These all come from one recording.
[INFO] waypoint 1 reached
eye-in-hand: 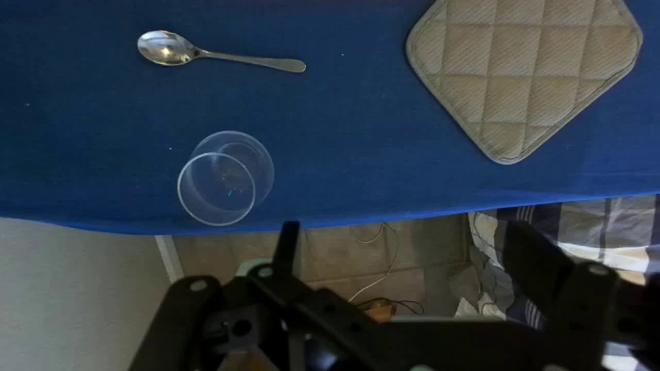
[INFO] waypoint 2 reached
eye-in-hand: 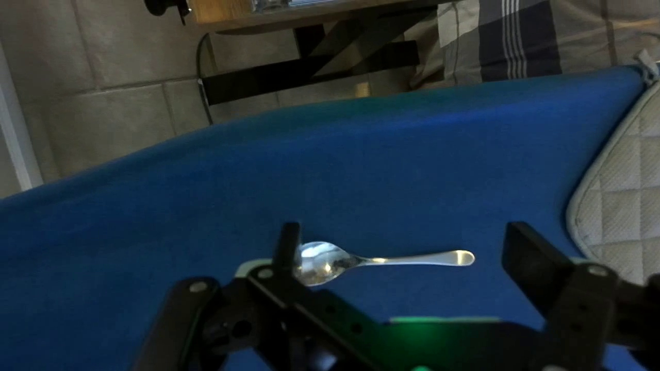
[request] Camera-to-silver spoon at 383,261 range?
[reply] 31.7 centimeters.
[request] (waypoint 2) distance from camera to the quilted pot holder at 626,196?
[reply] 39.1 centimeters.
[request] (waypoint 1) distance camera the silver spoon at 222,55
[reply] 41.6 centimeters.
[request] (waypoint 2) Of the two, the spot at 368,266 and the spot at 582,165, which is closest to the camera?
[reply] The spot at 368,266.
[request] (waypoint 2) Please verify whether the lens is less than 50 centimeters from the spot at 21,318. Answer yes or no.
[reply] Yes.
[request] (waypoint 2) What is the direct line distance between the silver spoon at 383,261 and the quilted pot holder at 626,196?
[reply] 27.5 centimeters.
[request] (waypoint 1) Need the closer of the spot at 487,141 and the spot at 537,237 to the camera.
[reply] The spot at 537,237.
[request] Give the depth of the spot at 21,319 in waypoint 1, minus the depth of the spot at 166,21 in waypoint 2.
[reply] -32.1 centimeters.
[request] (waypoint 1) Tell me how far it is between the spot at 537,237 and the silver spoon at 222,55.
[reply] 37.7 centimeters.
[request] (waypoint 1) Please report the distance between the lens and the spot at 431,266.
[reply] 161.9 centimeters.
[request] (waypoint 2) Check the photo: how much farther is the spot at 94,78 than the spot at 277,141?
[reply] 75.9 centimeters.
